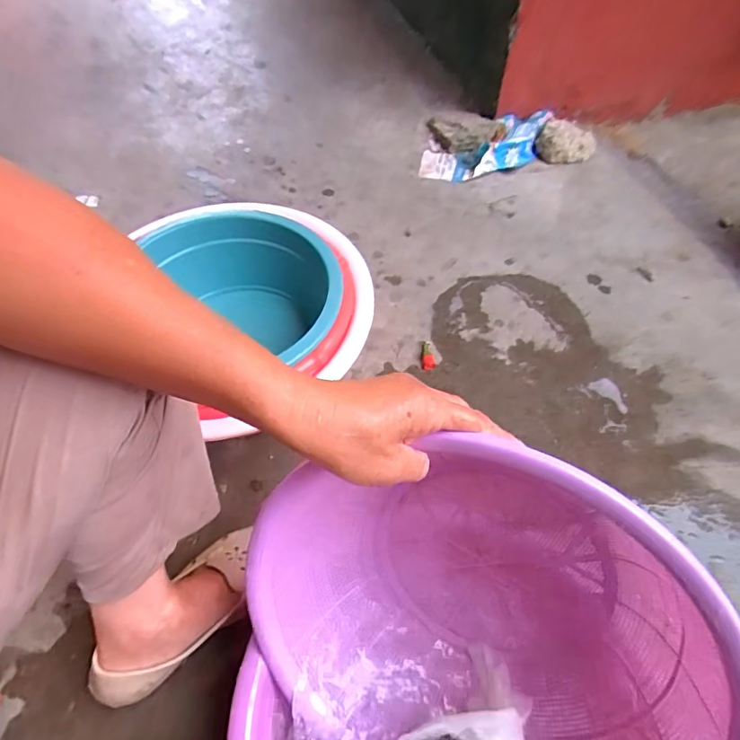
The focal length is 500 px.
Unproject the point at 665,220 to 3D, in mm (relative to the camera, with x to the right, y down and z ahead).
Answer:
(566, -286, 959)

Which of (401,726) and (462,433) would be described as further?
(401,726)

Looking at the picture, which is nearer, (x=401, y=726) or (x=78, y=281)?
(x=78, y=281)

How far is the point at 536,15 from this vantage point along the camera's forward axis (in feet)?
3.128

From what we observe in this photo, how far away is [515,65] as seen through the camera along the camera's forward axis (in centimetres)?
103.9

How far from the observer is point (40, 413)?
0.283 m

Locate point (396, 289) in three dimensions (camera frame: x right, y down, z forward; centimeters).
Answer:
(4.3, -13.2, 82.1)

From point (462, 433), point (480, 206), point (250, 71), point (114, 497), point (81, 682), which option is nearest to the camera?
point (462, 433)

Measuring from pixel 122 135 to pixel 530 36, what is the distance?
0.905 metres

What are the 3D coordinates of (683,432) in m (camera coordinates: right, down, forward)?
(0.423, 0.084, 0.675)

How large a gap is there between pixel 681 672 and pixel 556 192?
0.888 meters

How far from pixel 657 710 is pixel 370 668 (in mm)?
232

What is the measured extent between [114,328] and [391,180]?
86.8 cm

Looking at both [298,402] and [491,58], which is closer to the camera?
[298,402]

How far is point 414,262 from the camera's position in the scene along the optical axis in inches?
33.86

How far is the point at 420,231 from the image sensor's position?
907 millimetres

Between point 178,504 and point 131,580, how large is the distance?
68mm

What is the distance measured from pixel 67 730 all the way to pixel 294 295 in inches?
22.45

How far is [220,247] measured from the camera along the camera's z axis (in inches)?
28.97

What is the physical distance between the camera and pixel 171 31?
1.496 metres

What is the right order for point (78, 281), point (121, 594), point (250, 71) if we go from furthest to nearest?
point (250, 71) → point (121, 594) → point (78, 281)

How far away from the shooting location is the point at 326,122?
3.705ft

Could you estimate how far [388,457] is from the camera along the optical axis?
26.6 centimetres
